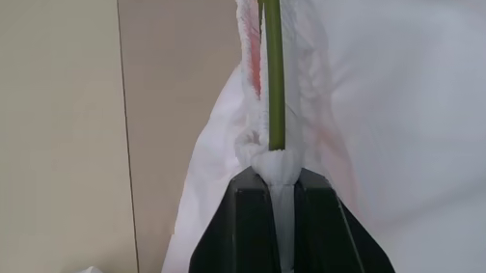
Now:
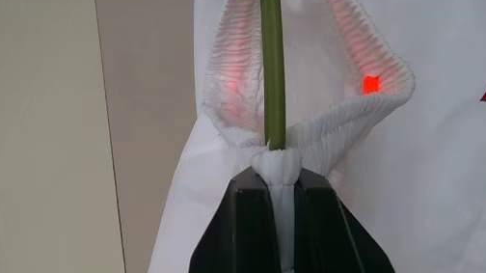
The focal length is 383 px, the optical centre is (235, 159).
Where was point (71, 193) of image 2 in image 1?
[80, 112]
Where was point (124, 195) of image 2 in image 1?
[134, 117]
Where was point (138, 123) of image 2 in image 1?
[152, 47]
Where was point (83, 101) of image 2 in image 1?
[95, 20]
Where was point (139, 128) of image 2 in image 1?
[153, 52]
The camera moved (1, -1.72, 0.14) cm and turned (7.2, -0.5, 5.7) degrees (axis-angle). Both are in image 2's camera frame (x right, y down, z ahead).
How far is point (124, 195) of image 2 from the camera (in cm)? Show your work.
In image 1: (134, 117)
Lens distortion: small
Without the rotation = (134, 117) rotated by (-7.2, 0.5, -5.7) degrees = (137, 175)
Shift in y = 175 - 195 = -20 px
Pixels from centre = 175 - 159 = 16 px
Depth = (focal length * move down - pixels from centre * move ahead) / shift = (383 * (-1.72) - 16 * 0.14) / (-20) = (-658.76 - 2.24) / (-20) = -661 / (-20) = 33.0 cm
